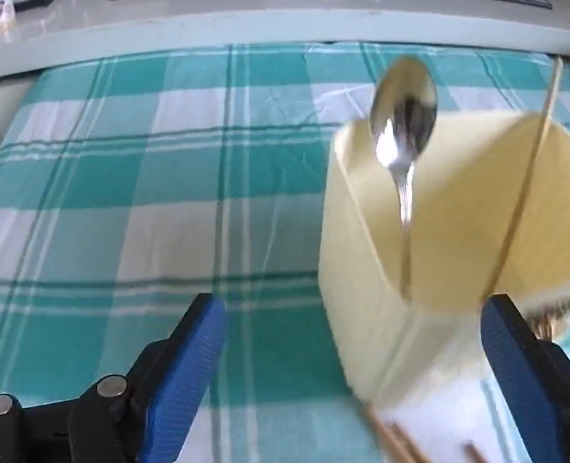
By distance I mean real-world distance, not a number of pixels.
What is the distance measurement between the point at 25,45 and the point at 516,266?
0.64 meters

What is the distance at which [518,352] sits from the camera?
0.272ft

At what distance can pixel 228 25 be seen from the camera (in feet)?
1.62

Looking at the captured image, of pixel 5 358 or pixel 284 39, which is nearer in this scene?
pixel 5 358

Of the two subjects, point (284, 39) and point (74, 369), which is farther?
point (284, 39)

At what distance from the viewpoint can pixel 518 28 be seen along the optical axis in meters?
0.52

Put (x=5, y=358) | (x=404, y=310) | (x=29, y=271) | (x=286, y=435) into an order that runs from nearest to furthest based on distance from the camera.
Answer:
(x=404, y=310) → (x=286, y=435) → (x=5, y=358) → (x=29, y=271)

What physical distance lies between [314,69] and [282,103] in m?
0.08

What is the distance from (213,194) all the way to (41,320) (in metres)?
0.18

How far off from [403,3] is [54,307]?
1.844ft

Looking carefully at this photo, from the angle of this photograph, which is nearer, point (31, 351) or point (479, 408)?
point (479, 408)

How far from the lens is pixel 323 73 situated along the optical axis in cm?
48.1

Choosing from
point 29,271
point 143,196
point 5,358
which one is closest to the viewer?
point 5,358

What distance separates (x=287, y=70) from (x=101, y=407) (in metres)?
0.47

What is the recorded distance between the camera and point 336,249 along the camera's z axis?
231 mm

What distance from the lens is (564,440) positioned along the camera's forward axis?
0.06 meters

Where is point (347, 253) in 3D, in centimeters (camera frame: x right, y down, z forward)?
(3.1, 1.1, 20.9)

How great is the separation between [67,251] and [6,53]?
36.9cm

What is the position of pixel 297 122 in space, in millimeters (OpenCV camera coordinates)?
(11, -111, 424)

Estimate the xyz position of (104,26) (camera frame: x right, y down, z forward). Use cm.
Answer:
(-24.5, -25.5, 46.9)

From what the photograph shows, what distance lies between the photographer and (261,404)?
0.817ft

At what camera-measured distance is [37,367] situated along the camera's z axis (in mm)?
255

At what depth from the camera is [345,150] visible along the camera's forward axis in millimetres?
219
